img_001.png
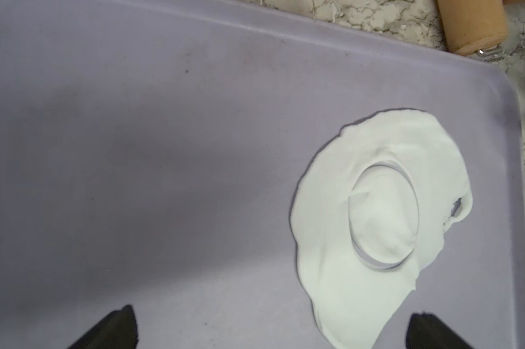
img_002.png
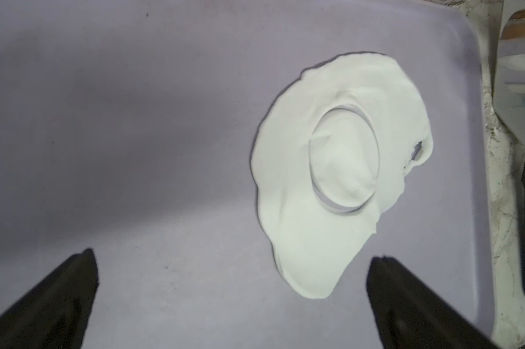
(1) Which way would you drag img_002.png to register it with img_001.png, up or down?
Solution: down
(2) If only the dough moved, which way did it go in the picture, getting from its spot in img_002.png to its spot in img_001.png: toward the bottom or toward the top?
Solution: toward the bottom
